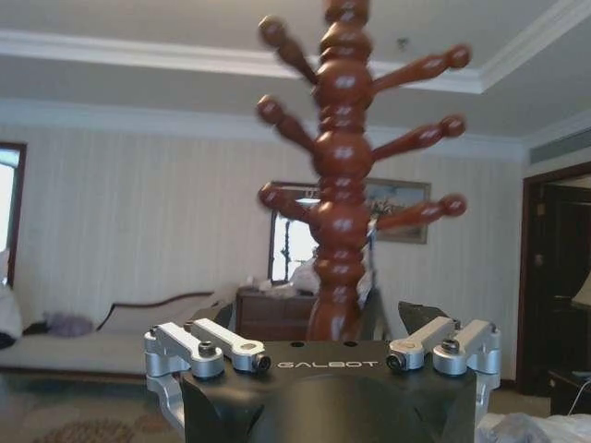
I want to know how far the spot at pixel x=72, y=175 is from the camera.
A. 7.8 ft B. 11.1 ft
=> B.
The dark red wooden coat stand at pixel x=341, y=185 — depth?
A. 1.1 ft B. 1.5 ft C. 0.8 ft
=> B.
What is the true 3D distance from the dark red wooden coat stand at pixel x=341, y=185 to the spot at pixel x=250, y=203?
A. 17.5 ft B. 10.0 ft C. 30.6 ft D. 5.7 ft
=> B.
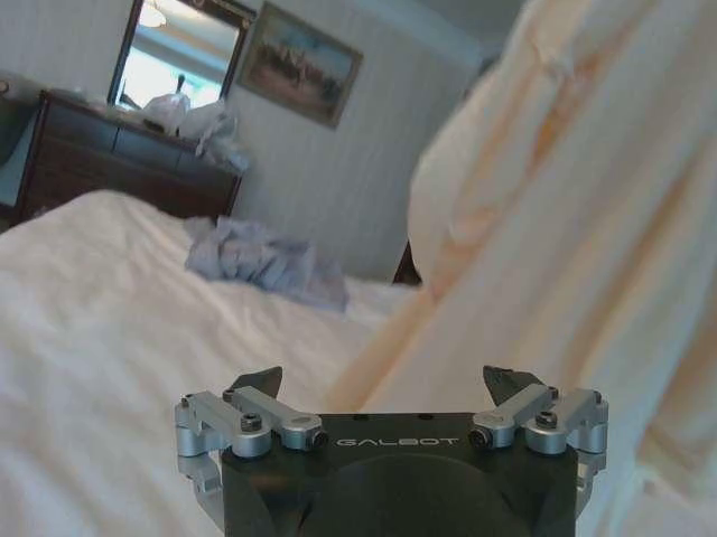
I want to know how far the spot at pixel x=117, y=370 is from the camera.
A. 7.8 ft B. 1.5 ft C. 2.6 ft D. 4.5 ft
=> B.
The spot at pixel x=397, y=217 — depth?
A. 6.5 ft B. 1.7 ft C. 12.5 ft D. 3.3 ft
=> C.
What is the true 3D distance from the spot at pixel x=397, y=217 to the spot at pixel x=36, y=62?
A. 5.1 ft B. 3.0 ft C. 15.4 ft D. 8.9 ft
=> D.
